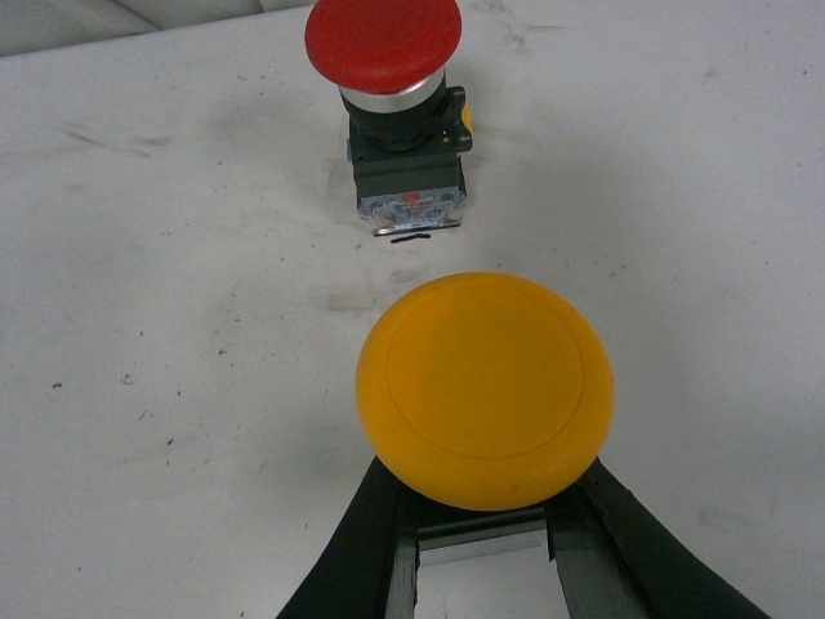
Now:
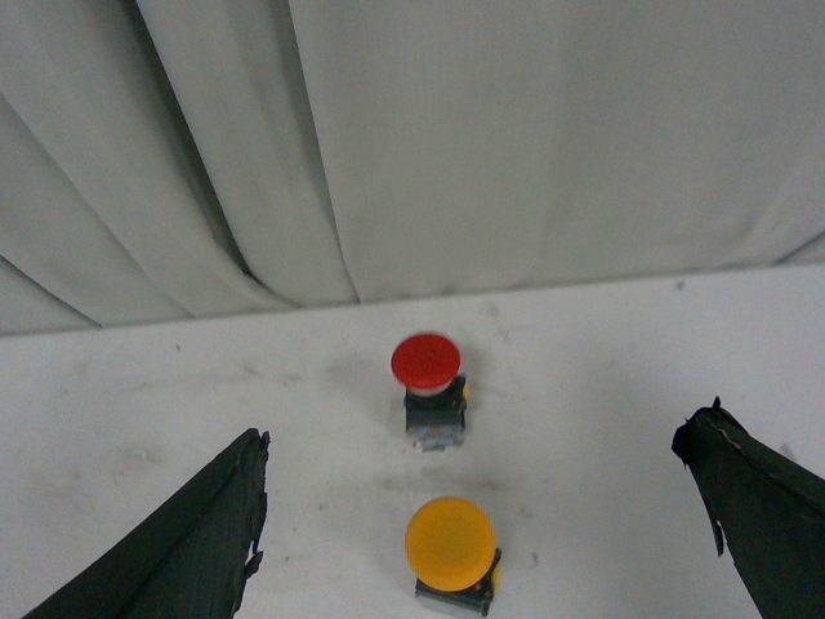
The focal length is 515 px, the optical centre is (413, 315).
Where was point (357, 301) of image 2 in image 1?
[259, 9]
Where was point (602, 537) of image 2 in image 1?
[716, 361]
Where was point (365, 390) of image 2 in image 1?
[283, 151]
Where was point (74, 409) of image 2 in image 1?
out of view
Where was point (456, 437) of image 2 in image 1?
[450, 214]
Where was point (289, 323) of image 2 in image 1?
[142, 53]
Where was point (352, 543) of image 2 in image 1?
[281, 407]
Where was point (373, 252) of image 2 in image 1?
out of view
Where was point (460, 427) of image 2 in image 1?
[457, 191]
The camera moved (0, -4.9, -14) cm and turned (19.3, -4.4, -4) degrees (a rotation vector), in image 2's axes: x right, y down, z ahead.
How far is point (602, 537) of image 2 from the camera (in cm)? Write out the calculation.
In image 1: (716, 361)
Lens distortion: small
Without the rotation = (716, 361) rotated by (-19.3, 4.4, 4) degrees = (797, 584)
Parallax in x = 797 − 602 = 195 px
Pixels from centre = 797 − 413 = 384 px
Depth = (focal length × move right − pixels from centre × move ahead) ÷ parallax = (515 × 0 − 384 × (-14)) ÷ 195 = (0 − (-5376)) ÷ 195 = 5376 ÷ 195 = 27.6 cm
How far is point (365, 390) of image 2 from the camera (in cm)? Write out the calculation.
In image 1: (283, 151)
Lens distortion: small
Without the rotation = (283, 151) rotated by (-19.3, 4.4, 4) degrees = (335, 324)
Parallax in y = 324 − 390 = -66 px
Pixels from centre = 324 − 315 = 9 px
Depth = (focal length × move down − pixels from centre × move ahead) ÷ parallax = (515 × (-4.9) − 9 × (-14)) ÷ (-66) = (-2523.5 − (-126)) ÷ (-66) = -2397.5 ÷ (-66) = 36.3 cm
